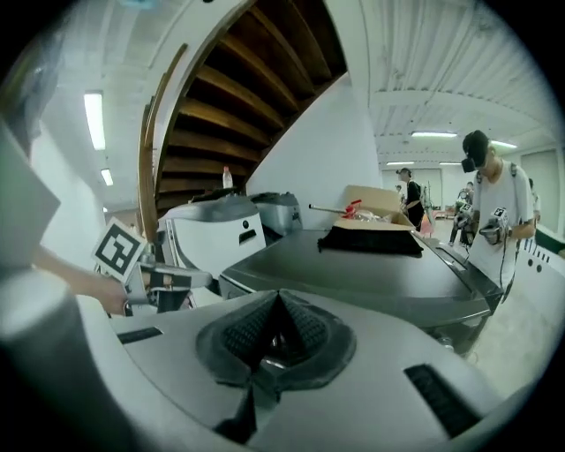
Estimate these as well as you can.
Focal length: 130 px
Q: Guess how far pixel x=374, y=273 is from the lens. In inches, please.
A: Pixel x=374, y=273 sits about 10.0 inches away.
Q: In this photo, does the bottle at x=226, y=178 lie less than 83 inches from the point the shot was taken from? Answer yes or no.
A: yes
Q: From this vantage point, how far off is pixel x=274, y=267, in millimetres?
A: 357 millimetres, roughly.
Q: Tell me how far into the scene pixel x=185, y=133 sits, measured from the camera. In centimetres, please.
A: That's 90.7 centimetres.
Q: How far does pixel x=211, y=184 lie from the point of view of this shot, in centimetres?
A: 162.0 centimetres.
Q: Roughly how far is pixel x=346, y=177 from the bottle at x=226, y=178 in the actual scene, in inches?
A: 50.3 inches
